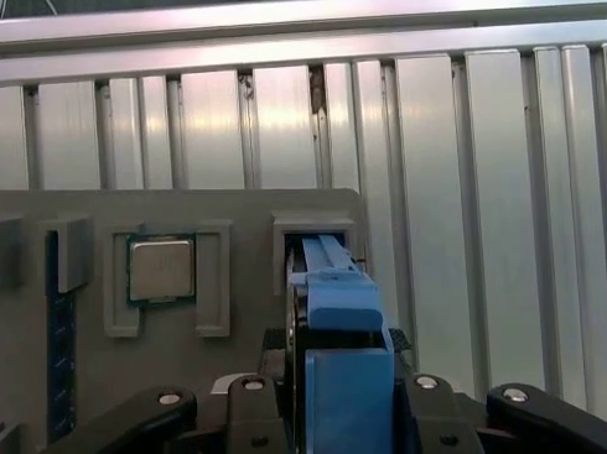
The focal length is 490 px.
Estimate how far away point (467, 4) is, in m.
0.276
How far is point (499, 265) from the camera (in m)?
0.275
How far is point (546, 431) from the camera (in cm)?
10.2
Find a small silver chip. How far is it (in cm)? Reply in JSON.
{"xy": [160, 261], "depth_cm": 25.5}
